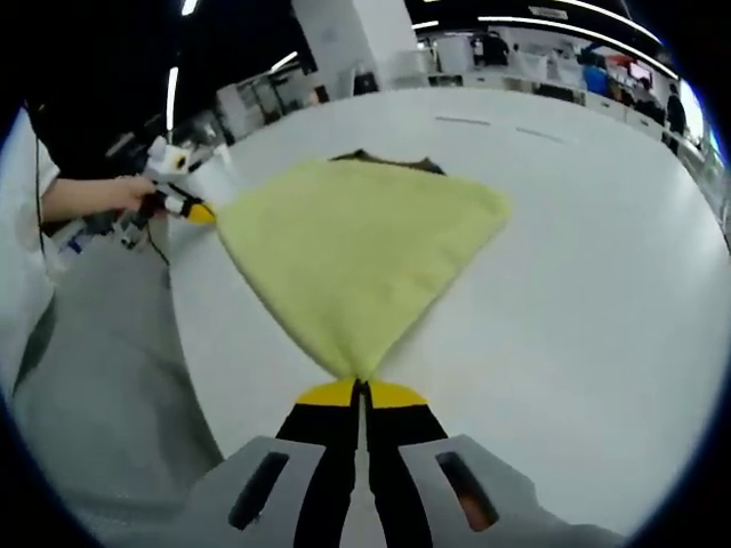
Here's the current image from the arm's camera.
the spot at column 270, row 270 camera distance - 201 millimetres
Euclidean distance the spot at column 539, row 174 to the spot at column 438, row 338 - 231 millimetres
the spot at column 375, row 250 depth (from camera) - 178 millimetres
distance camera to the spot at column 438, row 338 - 128 millimetres
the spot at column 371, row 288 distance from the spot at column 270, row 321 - 83 millimetres
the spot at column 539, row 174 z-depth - 203 millimetres
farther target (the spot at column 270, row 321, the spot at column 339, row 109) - the spot at column 339, row 109
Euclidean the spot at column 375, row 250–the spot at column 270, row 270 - 93 millimetres
